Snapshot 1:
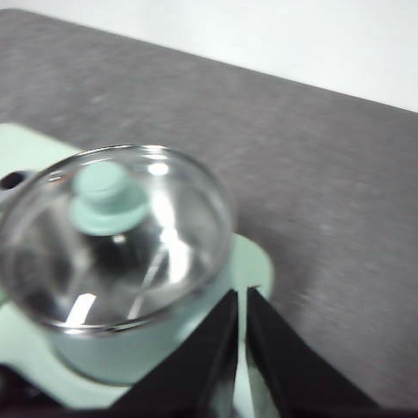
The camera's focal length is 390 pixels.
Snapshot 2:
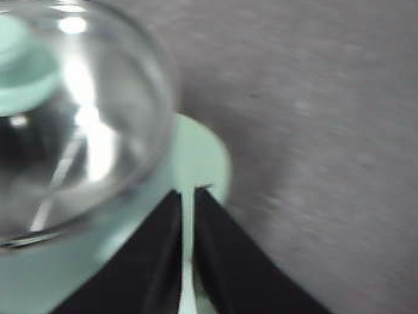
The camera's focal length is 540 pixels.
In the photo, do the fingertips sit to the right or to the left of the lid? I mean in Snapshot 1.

right

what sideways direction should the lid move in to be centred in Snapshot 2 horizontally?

right

